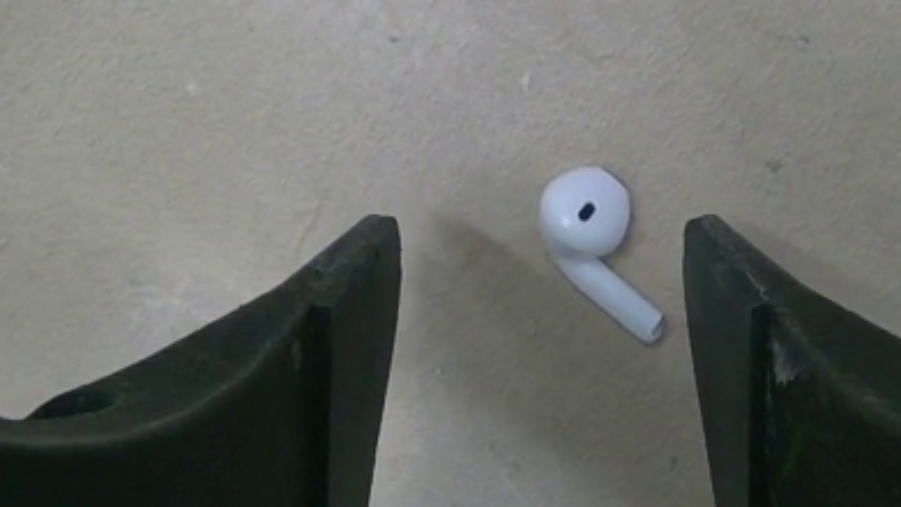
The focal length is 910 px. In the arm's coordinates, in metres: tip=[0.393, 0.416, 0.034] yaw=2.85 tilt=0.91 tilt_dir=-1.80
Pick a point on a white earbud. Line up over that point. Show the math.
White earbud: at (586, 206)
Where the gripper would land: (543, 232)
Gap right in the picture ≈ 0.007 m
Gap up in the picture ≈ 0.004 m
Picture right, in the arm's axes = (cos(yaw), sin(yaw)) = (cos(2.85), sin(2.85)) = (-0.958, 0.287)
Picture up, in the arm's axes = (-sin(yaw), cos(yaw)) = (-0.287, -0.958)
Move = gap right × picture right + gap up × picture up = 0.007 × (-0.958, 0.287) + 0.004 × (-0.287, -0.958) = (-0.008, -0.002) m
New position = tip + move = (0.393, 0.416) + (-0.008, -0.002) = (0.385, 0.414) m
Length of the move = √((-0.008)² + (-0.002)²) = 0.008 m
Already lined up (within 0.02 m)? 0.008 < 0.02, so yes
